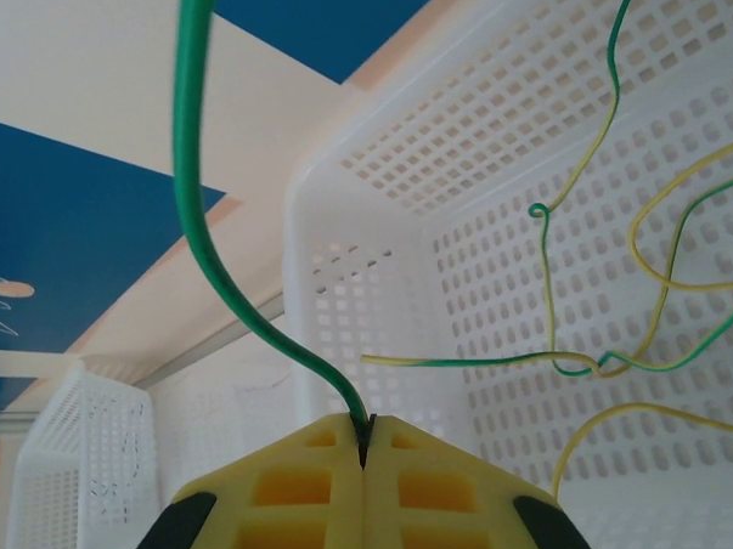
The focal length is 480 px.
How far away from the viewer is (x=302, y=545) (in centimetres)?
6.0

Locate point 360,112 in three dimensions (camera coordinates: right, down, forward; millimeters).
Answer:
(-4, -94, 276)

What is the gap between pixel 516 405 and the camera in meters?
0.288

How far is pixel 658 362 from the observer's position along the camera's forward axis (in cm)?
23.7

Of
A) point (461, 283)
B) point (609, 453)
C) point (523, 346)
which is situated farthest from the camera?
point (461, 283)

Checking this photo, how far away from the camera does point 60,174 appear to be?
0.290m

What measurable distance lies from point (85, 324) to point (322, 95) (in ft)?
1.355

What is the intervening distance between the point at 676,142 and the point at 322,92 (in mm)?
188

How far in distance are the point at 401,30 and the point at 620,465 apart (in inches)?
9.62

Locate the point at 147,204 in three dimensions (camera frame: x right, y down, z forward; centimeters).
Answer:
(-15.5, -5.0, 33.4)

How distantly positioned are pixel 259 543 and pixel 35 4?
0.233 metres

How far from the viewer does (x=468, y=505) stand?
0.067m

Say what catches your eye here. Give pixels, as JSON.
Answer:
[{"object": "green wire", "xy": [191, 162]}]

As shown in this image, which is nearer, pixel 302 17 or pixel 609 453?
pixel 302 17

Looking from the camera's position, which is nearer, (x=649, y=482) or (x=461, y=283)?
(x=649, y=482)

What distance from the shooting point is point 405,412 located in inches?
11.73

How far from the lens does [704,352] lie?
225 millimetres

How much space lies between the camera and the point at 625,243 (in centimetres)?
25.6
